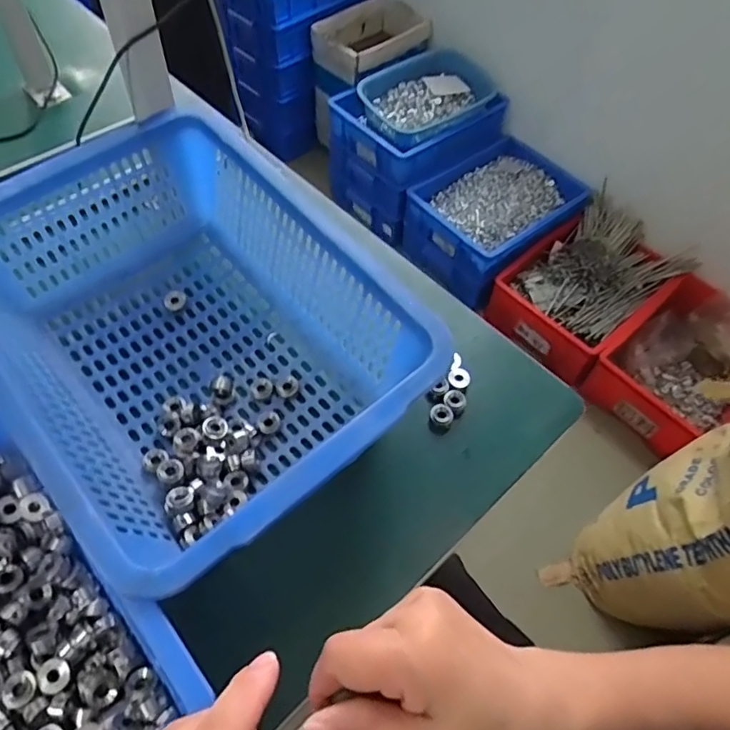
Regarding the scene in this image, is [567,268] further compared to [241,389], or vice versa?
[567,268]

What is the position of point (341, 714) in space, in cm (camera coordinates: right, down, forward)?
(-1.1, 15.6, 25.6)

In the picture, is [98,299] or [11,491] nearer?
[11,491]

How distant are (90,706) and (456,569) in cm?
44.0

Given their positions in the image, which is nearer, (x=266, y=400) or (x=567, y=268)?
(x=266, y=400)

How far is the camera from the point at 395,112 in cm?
161.9

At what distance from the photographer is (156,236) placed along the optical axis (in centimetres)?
57.7

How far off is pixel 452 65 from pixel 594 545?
4.471 ft

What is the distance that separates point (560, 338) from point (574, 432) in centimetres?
23.8

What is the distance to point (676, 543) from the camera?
918 mm

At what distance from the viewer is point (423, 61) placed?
1.659 metres

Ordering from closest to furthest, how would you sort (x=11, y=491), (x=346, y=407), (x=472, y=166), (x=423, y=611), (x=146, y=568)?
(x=423, y=611), (x=146, y=568), (x=11, y=491), (x=346, y=407), (x=472, y=166)

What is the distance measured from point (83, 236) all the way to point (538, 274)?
1.234 m

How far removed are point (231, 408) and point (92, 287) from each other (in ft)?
0.621

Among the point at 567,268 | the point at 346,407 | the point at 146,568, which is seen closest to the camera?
the point at 146,568

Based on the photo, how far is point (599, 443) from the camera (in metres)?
1.376

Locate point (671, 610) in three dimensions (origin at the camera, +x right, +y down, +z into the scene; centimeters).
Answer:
(51.7, 41.5, 97.0)

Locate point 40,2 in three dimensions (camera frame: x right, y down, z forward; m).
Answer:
(-0.486, -0.543, 0.860)

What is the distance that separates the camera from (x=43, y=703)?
1.180 feet

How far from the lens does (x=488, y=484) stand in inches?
18.39

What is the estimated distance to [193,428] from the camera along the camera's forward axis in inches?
18.53

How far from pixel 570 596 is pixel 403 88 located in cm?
146.5

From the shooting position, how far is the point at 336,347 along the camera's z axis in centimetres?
51.4
